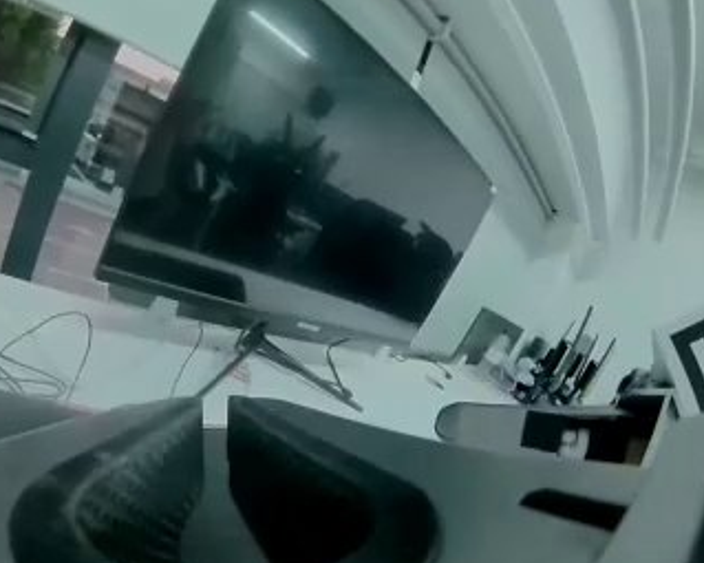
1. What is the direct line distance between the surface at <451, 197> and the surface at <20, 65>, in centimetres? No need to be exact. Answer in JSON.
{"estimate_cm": 95}
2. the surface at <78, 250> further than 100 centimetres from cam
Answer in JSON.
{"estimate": false}
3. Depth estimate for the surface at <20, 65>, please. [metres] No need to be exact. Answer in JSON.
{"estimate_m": 0.40}
